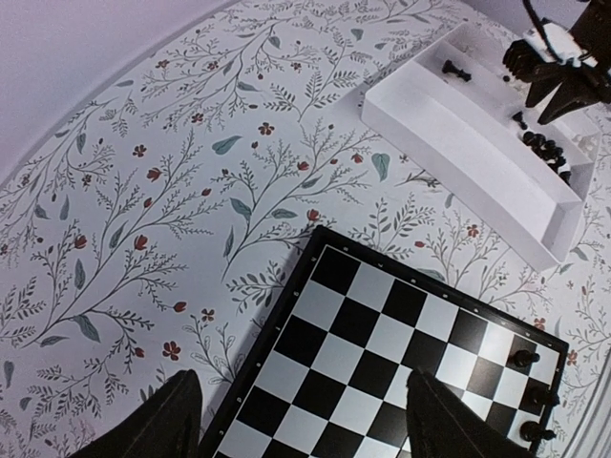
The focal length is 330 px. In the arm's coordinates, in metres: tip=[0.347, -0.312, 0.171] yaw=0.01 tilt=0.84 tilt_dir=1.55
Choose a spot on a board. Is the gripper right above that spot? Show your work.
Board: at (357, 319)
Spot straight below the gripper: (297, 369)
Error right in the image ≈ 0.046 m
Error up in the image ≈ 0.039 m
Image right, in the arm's axes = (cos(yaw), sin(yaw)) = (cos(0.01), sin(0.01)) = (1.000, 0.010)
Image up, in the arm's axes = (-sin(yaw), cos(yaw)) = (-0.010, 1.000)
Move = error right · image right + error up · image up = 0.046 · (1.000, 0.010) + 0.039 · (-0.010, 1.000) = (0.046, 0.039) m
New position = tip + move = (0.347, -0.312) + (0.046, 0.039) = (0.393, -0.273) m
Length of the move = √(0.046² + 0.039²) = 0.060 m
Lined up (within 0.02 m)? 0.060 ≥ 0.02, so no
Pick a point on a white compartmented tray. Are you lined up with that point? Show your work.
White compartmented tray: at (452, 124)
Spot straight below the gripper: (297, 369)
Error right in the image ≈ 0.179 m
Error up in the image ≈ 0.251 m
Image right, in the arm's axes = (cos(yaw), sin(yaw)) = (cos(0.01), sin(0.01)) = (1.000, 0.010)
Image up, in the arm's axes = (-sin(yaw), cos(yaw)) = (-0.010, 1.000)
Move = error right · image right + error up · image up = 0.179 · (1.000, 0.010) + 0.251 · (-0.010, 1.000) = (0.176, 0.253) m
New position = tip + move = (0.347, -0.312) + (0.176, 0.253) = (0.523, -0.059) m
Length of the move = √(0.176² + 0.253²) = 0.308 m
Lined up (within 0.02 m)? 0.308 ≥ 0.02, so no
